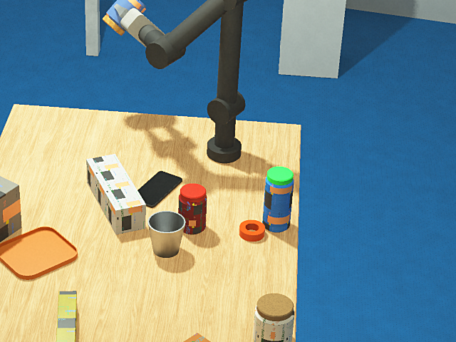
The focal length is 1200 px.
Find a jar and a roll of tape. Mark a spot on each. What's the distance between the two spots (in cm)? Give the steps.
Jar: pixel (273, 318), depth ≈ 240.9 cm
Roll of tape: pixel (251, 226), depth ≈ 279.8 cm
Gap in the image plane ≈ 17.0 cm
Depth gap = 279.8 - 240.9 = 38.9 cm
Distance = √(gap in the image plane² + depth gap²) = √(17.0² + 38.9²) = 42.5 cm
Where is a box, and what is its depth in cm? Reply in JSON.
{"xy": [116, 194], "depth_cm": 277.6}
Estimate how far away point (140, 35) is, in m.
2.922
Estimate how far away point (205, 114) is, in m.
4.916
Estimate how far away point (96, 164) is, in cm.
287.3
